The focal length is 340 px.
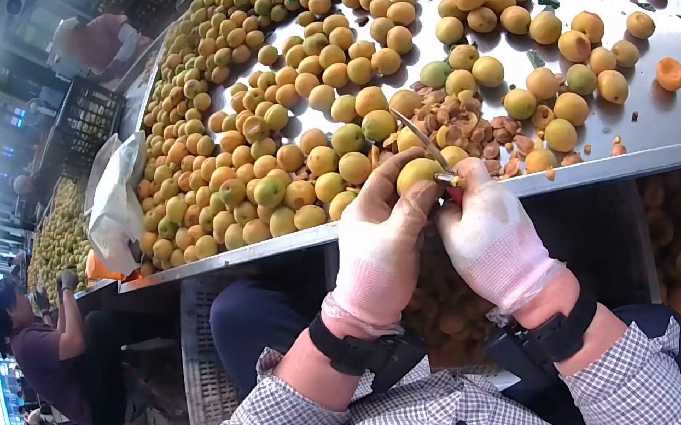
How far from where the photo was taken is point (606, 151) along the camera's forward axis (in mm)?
316

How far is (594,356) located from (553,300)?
5.9 centimetres

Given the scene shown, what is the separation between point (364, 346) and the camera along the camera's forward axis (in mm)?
272

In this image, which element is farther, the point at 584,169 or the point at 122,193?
the point at 122,193

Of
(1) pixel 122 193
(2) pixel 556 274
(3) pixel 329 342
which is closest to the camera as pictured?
(2) pixel 556 274

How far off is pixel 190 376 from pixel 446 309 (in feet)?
2.432

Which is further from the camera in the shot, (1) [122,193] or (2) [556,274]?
(1) [122,193]

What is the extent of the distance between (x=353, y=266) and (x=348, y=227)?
1.27 inches

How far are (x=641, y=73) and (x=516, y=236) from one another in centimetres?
36.4

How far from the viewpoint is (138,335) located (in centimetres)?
107.3

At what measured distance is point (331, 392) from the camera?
10.89 inches

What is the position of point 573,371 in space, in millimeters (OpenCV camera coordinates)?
(177, 125, 195)

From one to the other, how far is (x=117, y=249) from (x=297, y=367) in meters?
0.717

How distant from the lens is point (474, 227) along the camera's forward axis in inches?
9.25

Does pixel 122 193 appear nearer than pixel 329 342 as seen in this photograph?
No

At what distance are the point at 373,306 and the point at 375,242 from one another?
0.171 feet

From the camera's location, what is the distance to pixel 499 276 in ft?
0.751

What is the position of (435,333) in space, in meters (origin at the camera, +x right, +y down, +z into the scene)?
(0.188, 0.248, 0.635)

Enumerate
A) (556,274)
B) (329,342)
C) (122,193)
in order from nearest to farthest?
(556,274), (329,342), (122,193)

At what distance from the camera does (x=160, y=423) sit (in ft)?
4.249

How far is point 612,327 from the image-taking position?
190 millimetres

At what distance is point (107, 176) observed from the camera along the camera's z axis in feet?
2.230

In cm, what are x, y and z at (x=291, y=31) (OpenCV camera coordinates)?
(-14.4, -45.7, 76.3)
